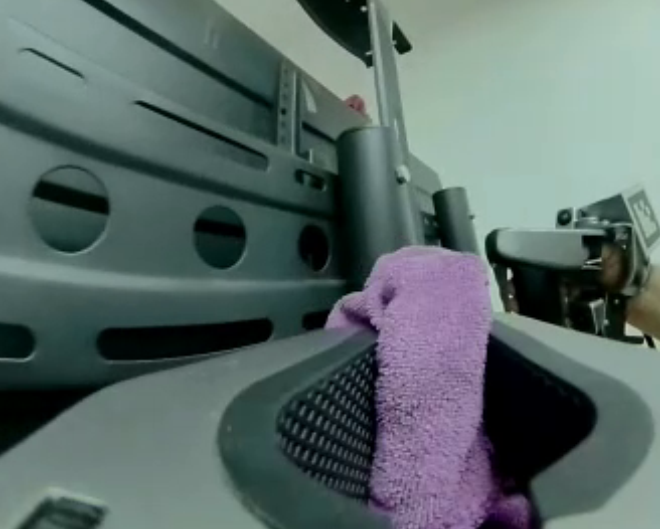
Prompt: What's farther from the viewpoint: the spot at pixel (457, 59) or the spot at pixel (544, 260)?
Response: spot at pixel (457, 59)

Prompt: What distance separates the spot at pixel (308, 59) from the camera? In cm, please. Roughly is fine. Leave out the unit.
Response: 130

Prompt: I wonder if the spot at pixel (413, 87) is further away from the camera than the spot at pixel (584, 115).
Response: Yes.

Prompt: Quick sanity check: the spot at pixel (510, 103) more than 200 centimetres out from the camera?
Response: No.

Prompt: How far back from the lens is the spot at pixel (546, 9)? In cm, please. Roughly is fine. Leave out the unit.
Response: 63

